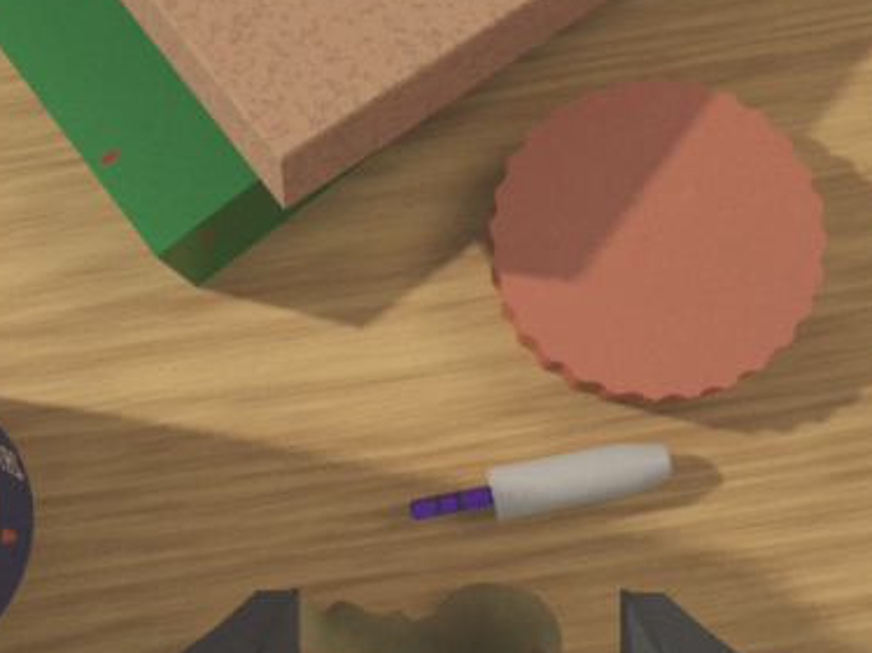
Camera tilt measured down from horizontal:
80°
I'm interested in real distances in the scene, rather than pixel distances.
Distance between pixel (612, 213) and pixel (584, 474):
4 cm
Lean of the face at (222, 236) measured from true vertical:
0°
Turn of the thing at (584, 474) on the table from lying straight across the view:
11°
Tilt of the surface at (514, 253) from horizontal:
0°
